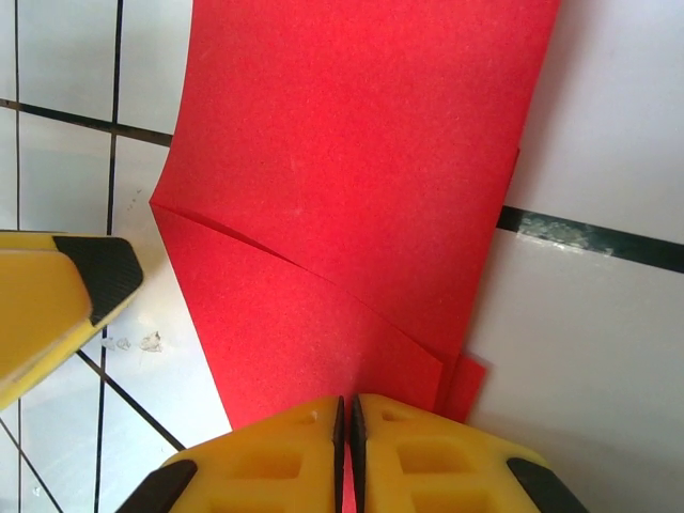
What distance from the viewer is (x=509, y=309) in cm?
7.4

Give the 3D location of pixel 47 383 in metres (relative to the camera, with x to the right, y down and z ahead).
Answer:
(-0.152, 0.063, 0.216)

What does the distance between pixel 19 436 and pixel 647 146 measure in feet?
1.09

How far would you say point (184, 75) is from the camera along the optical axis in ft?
0.41

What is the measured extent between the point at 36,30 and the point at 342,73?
0.18 m

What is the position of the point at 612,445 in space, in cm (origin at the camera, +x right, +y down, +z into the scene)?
(4.3, 2.9, 6.6)

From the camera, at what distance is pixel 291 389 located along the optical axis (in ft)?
0.34

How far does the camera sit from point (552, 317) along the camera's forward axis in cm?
7.0

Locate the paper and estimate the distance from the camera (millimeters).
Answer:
(353,160), 87 millimeters

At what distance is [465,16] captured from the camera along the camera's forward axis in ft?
0.23

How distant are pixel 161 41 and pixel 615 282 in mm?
137

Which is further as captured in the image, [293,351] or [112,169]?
[112,169]

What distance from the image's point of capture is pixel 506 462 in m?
0.06

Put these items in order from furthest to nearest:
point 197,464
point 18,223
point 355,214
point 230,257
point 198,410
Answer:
point 18,223, point 198,410, point 230,257, point 355,214, point 197,464

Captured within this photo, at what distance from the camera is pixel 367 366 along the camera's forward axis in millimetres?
90

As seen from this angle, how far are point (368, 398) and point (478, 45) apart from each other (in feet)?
0.22

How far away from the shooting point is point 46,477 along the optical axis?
0.23 metres

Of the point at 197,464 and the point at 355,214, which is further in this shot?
the point at 355,214
